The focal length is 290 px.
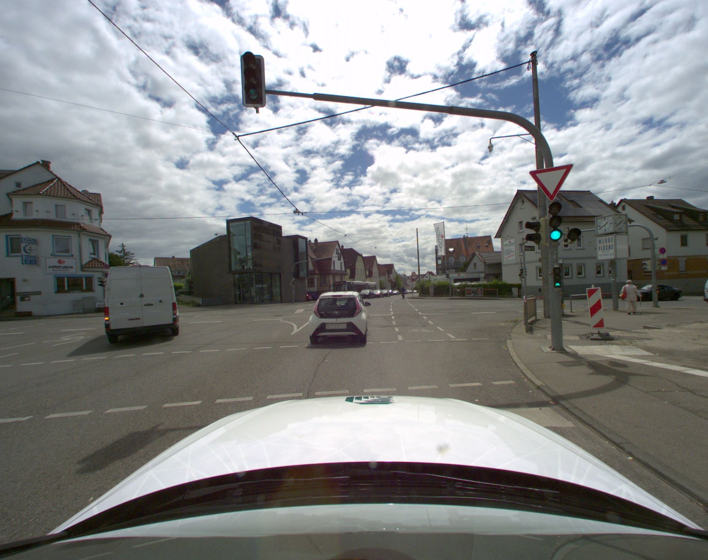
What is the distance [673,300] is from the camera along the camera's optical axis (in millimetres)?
23467

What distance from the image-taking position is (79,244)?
27162 mm

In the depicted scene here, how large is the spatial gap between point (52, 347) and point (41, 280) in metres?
22.5

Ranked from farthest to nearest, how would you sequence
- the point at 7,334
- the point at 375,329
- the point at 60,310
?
the point at 60,310 → the point at 7,334 → the point at 375,329

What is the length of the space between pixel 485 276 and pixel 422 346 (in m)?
41.7

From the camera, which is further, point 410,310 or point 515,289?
point 515,289

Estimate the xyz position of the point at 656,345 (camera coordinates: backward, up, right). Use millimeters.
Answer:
(-5910, -1375, 6440)

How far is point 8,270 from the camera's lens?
25.5 m

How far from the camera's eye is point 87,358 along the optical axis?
797 centimetres

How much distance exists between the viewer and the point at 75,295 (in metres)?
26.9

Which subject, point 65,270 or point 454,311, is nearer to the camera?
point 454,311

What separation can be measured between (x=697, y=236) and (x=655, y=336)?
4259 centimetres

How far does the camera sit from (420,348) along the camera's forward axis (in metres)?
7.24

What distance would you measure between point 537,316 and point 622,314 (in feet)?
11.4

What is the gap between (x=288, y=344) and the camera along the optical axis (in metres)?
8.33

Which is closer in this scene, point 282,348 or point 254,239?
point 282,348

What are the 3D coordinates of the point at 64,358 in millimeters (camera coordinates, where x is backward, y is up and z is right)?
(-8146, -2090, -7813)

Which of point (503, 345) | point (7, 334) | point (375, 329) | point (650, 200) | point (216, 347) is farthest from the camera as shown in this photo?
point (650, 200)

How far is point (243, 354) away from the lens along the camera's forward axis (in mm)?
7394

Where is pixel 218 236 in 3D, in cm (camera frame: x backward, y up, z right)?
(-3655, 522, -1656)

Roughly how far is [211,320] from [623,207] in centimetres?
4943

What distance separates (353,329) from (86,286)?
31.4m

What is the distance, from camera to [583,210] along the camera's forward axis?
3181cm
